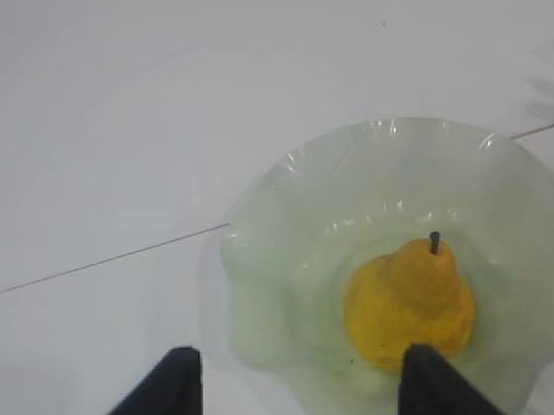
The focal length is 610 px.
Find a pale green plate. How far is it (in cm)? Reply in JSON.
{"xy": [368, 187], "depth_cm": 43.4}
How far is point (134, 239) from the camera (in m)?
0.477
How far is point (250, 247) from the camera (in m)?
0.396
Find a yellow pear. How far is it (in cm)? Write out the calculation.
Position in the image: (407, 297)
Edges: (350, 336), (464, 282)
Size in the image = √((464 − 350)² + (336 − 282)²) = 126 px
Real size ≈ 7.1 cm
Depth = focal length × real size ÷ size in the image = 610 × 7.1 ÷ 126 = 34.4 cm
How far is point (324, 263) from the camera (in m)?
0.427
